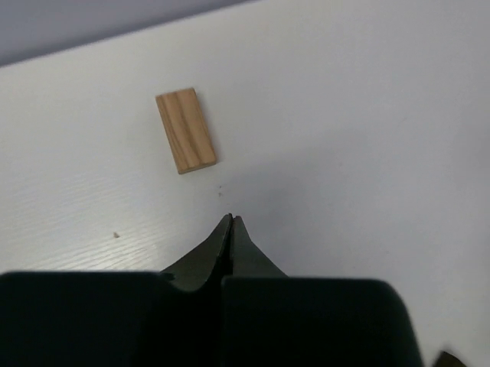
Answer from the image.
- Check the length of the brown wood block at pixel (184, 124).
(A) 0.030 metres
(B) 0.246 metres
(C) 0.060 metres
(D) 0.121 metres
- C
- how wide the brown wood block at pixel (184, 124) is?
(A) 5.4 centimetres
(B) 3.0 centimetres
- B
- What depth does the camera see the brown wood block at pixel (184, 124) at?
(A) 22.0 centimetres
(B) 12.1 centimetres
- A
